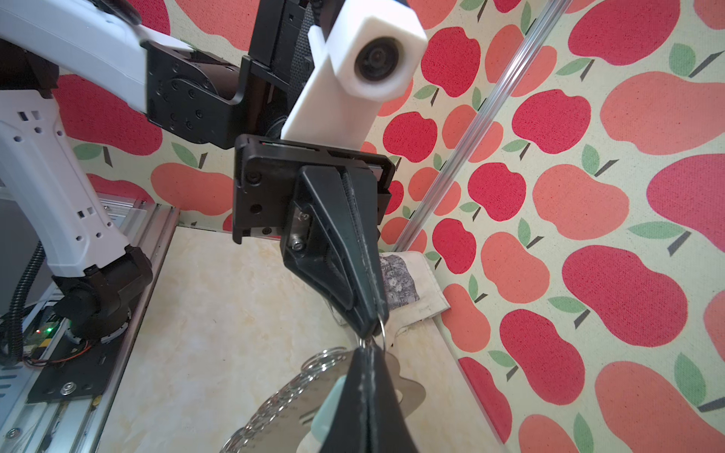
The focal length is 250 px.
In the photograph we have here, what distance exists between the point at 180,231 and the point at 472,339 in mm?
809

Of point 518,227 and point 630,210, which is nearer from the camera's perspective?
point 630,210

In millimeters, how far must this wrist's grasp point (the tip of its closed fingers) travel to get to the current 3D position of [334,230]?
52

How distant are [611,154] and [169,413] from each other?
2.911 feet

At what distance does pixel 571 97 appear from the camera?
585 millimetres

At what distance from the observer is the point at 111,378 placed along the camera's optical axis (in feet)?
1.211

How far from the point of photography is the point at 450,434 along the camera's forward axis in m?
0.539

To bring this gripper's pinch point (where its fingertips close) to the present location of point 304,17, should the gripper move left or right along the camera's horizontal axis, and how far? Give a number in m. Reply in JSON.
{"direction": "left", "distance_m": 0.038}

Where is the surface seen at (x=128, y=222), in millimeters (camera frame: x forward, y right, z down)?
(568, -530, 10)

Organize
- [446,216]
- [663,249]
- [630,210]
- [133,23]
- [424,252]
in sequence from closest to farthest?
1. [133,23]
2. [663,249]
3. [630,210]
4. [446,216]
5. [424,252]

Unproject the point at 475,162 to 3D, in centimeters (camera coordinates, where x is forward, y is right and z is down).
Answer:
(78.2, 34.2, -16.2)

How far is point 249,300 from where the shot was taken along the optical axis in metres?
0.563

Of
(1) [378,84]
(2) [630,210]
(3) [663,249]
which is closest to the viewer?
(1) [378,84]

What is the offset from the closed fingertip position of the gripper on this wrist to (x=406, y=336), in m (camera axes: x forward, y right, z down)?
(0.598, 0.113, 0.251)

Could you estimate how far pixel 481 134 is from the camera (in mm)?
772

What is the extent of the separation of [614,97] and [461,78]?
12.71 inches

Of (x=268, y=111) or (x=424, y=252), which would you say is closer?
(x=268, y=111)

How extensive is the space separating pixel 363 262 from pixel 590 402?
65.4 cm

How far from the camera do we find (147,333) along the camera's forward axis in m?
0.431

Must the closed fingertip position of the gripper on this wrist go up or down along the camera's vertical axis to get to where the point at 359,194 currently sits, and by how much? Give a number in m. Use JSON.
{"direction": "up", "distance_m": 0.062}

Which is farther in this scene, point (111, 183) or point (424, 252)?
point (424, 252)

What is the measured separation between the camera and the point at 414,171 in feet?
2.711

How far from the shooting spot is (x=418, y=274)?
786mm

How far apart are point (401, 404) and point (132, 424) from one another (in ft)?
1.457

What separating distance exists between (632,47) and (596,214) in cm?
31.9

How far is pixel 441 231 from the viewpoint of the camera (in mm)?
859

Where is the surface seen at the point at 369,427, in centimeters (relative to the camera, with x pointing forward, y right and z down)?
(6.8, 0.1, 5.2)
